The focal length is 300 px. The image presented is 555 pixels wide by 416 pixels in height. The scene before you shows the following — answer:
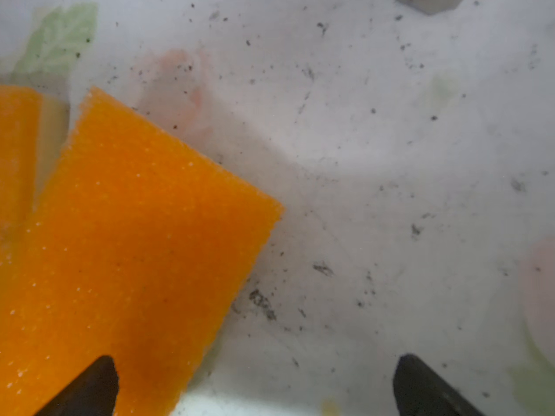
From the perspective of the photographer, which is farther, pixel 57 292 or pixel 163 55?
pixel 163 55

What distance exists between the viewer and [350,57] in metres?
0.111

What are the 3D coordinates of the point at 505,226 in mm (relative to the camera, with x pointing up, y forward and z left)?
(-6, 105, -76)

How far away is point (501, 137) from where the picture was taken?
10.5 centimetres

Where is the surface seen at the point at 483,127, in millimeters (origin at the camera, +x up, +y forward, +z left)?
(26, 106, -70)

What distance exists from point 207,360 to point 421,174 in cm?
10.5

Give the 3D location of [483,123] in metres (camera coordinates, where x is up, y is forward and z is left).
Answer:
(0.027, 0.106, -0.070)

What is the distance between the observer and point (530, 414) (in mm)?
104

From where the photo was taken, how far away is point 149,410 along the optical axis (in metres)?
0.098

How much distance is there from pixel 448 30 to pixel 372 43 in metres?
0.025

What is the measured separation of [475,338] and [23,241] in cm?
16.0

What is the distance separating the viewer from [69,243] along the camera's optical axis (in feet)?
0.321

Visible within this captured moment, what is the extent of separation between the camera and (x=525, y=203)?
104mm

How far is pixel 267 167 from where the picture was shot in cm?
11.5

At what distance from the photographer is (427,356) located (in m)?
0.107

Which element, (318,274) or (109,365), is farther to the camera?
(318,274)

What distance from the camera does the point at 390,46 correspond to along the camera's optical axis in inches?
4.30

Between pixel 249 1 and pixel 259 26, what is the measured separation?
1.1cm

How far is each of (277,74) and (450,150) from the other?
6.7 cm

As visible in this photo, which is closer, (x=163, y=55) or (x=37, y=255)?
(x=37, y=255)

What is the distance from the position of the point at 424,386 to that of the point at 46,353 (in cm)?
11.9
